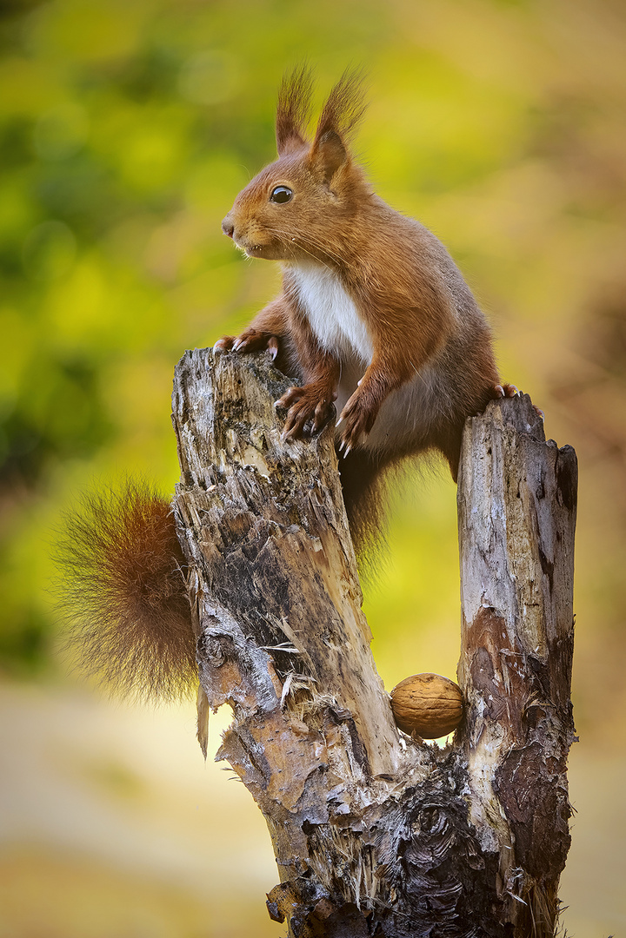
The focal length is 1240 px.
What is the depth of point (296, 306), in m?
0.72
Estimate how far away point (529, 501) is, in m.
0.67
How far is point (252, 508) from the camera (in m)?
0.65
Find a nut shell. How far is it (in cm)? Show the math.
Position in the image: (427, 705)
Edge pixels: (391, 701), (462, 710)
Size in pixels = sqrt((462 - 391)**2 + (710 - 701)**2) = 72 px
Physical size ~ 3.8 cm
Depth = focal length * physical size / size in pixels = 1240 * 3.8 / 72 = 65.4 cm
